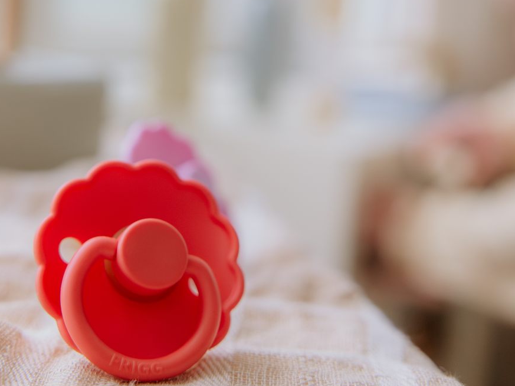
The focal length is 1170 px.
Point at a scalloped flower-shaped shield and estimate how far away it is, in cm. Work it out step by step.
Position in the image: (126, 208)
Edges: (43, 222), (236, 234)
Size in pixels = sqrt((236 - 43)^2 + (234 - 222)^2) = 193 px
Actual size ≈ 4.2 cm
Distance = focal length * actual size / size in pixels = 1170 * 4.2 / 193 = 25.5 cm
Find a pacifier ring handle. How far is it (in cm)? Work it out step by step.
Position in the image: (121, 358)
Edges: (61, 294), (213, 340)
Size in pixels = sqrt((213 - 61)^2 + (340 - 294)^2) = 159 px
Actual size ≈ 3.3 cm
Distance = focal length * actual size / size in pixels = 1170 * 3.3 / 159 = 24.3 cm
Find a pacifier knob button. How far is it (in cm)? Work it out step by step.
Position in the image: (151, 256)
Edges: (138, 294), (162, 220)
Size in pixels = sqrt((162 - 138)^2 + (294 - 220)^2) = 78 px
Actual size ≈ 1.6 cm
Distance = focal length * actual size / size in pixels = 1170 * 1.6 / 78 = 24.0 cm
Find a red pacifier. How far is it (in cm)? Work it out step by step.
Position in the image: (139, 270)
Edges: (102, 164), (176, 375)
Size in pixels = sqrt((176 - 102)^2 + (375 - 164)^2) = 224 px
Actual size ≈ 4.7 cm
Distance = focal length * actual size / size in pixels = 1170 * 4.7 / 224 = 24.5 cm
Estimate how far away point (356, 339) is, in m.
0.27
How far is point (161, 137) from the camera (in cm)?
30.6
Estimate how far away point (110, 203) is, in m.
0.25
